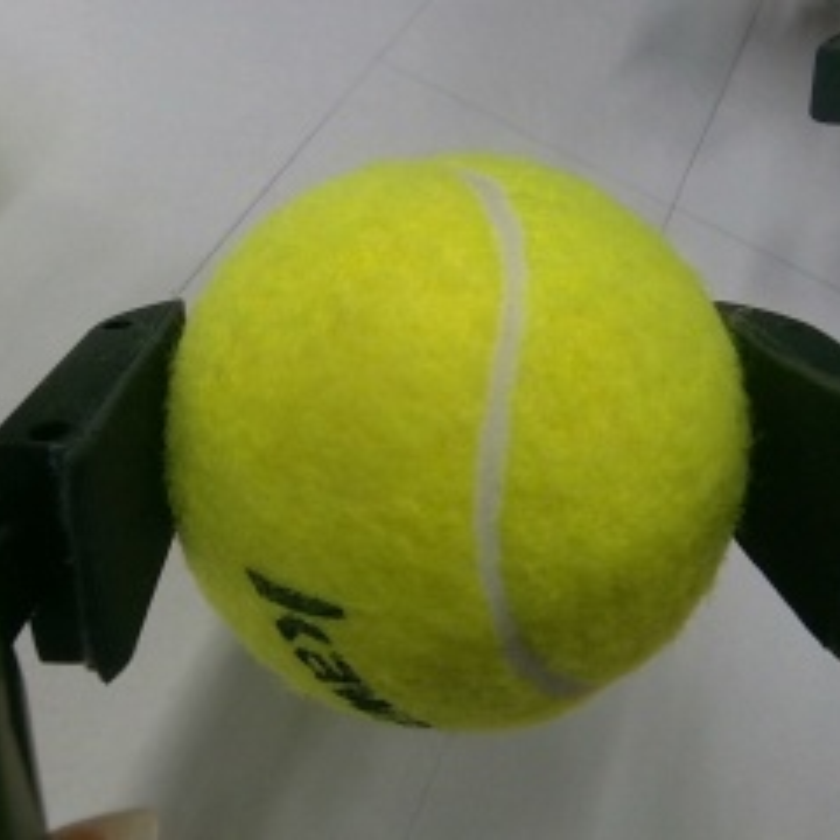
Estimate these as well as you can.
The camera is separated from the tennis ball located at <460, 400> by 5.8 centimeters.
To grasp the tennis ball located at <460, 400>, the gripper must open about 5.5 centimeters.
